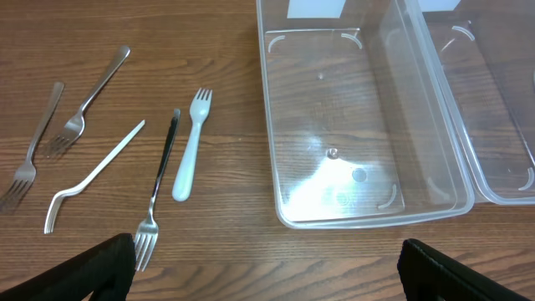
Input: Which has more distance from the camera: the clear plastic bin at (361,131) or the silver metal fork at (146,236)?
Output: Farther: the clear plastic bin
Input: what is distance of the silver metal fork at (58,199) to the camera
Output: 321 mm.
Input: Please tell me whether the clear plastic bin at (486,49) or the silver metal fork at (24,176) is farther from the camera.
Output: The clear plastic bin is further away.
